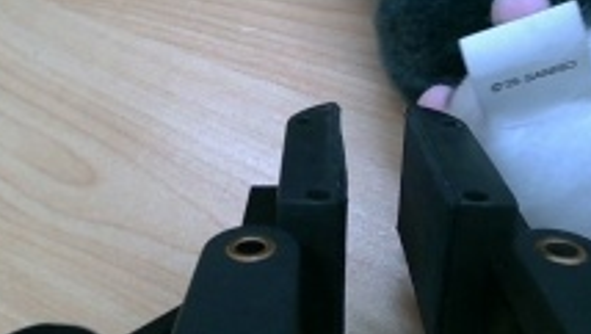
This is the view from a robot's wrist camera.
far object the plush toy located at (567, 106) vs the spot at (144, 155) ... the spot at (144, 155)
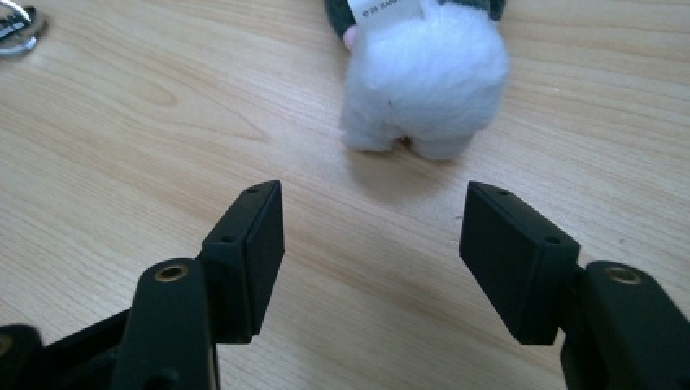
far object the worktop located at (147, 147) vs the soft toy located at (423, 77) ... the worktop
